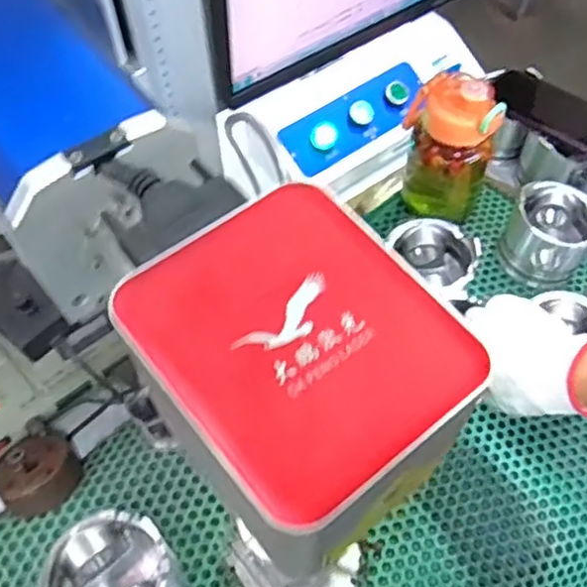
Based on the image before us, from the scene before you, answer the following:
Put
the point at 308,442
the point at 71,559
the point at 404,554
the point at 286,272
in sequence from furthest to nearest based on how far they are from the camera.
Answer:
the point at 404,554 → the point at 71,559 → the point at 286,272 → the point at 308,442

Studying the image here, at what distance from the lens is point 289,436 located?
23.2 centimetres

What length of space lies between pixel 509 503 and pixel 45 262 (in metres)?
0.463

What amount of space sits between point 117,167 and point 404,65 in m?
0.650

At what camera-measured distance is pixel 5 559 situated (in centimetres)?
59.6

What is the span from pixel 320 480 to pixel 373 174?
64.1cm

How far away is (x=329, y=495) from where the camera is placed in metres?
0.226

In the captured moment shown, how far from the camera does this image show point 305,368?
244 mm

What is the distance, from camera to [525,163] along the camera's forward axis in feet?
2.682

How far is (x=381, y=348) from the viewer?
247 millimetres

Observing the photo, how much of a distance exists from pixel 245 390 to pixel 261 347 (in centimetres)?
1.7

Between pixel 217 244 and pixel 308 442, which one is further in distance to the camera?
pixel 217 244

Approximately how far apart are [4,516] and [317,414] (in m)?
0.495

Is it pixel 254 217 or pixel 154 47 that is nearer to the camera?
pixel 254 217

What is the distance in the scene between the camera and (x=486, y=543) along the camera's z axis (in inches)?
23.34

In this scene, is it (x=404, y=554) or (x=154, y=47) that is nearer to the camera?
(x=154, y=47)

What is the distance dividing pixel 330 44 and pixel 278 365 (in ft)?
1.422

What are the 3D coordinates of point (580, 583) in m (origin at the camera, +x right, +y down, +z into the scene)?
(0.264, 0.267, 0.603)

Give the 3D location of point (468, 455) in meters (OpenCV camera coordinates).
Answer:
(0.167, 0.155, 0.636)

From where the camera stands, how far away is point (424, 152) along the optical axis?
28.40 inches

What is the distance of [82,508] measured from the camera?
2.014 feet

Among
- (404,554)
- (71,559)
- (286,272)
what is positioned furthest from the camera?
(404,554)

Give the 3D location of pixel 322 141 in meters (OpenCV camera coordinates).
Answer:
(0.036, -0.185, 0.828)
